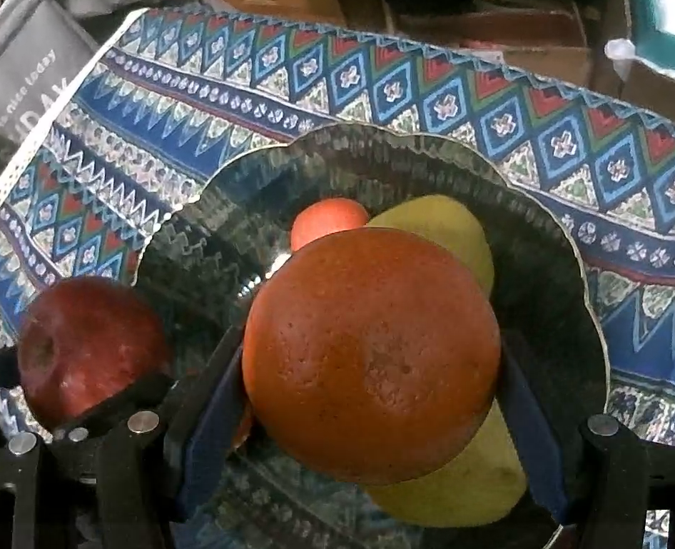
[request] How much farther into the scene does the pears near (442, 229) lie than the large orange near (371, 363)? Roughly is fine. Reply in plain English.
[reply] It's 9 centimeters farther away.
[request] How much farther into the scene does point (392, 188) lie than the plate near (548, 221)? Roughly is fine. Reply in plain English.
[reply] It's 7 centimeters farther away.
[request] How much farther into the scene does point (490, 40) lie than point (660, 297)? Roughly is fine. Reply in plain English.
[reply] It's 38 centimeters farther away.
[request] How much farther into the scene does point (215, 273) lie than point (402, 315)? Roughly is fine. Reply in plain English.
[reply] It's 18 centimeters farther away.
